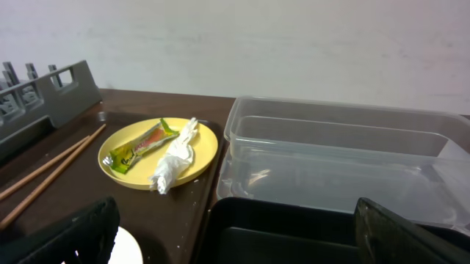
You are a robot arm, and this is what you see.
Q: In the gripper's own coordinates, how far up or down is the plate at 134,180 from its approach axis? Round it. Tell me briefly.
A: Shift 13 cm down.
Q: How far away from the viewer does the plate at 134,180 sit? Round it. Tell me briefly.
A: Close to 34 cm.
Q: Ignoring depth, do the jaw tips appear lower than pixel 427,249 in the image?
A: No.
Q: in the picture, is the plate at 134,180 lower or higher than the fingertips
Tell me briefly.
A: In the picture, the plate at 134,180 appears higher than the fingertips.
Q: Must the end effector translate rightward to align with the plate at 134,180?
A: no
